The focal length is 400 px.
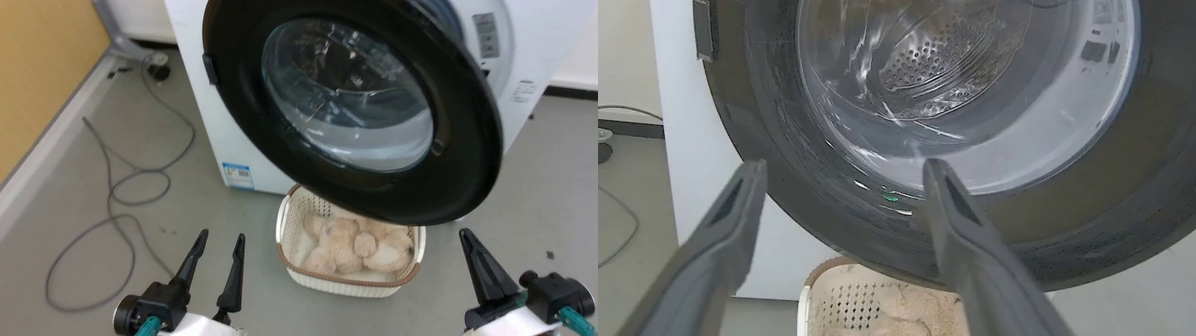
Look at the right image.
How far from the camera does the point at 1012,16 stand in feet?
1.60

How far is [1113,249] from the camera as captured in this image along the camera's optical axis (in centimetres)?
42.6

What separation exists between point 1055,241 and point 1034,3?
0.904 ft

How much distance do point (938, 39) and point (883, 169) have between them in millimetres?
178

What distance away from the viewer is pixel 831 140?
497 millimetres

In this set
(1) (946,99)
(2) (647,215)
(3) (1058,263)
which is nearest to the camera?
(3) (1058,263)

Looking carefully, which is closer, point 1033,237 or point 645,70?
point 1033,237

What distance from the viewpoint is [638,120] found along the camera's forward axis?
1.00 m

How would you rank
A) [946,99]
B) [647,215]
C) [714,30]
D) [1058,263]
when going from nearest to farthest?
1. [714,30]
2. [1058,263]
3. [946,99]
4. [647,215]

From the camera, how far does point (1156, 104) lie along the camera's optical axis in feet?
1.43

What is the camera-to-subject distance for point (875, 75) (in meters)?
0.51

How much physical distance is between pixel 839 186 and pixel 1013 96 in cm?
25.2

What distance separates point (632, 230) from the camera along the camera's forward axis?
758mm

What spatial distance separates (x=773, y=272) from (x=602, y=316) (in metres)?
0.29

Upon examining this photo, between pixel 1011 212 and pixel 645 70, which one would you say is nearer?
pixel 1011 212

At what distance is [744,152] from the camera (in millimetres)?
459

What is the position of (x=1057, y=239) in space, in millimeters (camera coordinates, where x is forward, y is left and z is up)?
(471, -177, -80)

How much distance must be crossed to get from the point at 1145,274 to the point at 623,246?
1.09 m

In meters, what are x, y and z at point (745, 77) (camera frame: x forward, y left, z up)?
(0.412, 0.164, 0.097)

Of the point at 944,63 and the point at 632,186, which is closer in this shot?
the point at 944,63

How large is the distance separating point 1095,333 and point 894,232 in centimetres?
49.4

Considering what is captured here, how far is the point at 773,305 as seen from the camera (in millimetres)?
678

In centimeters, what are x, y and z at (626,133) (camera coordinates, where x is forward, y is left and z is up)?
(101.6, 74.6, 9.3)
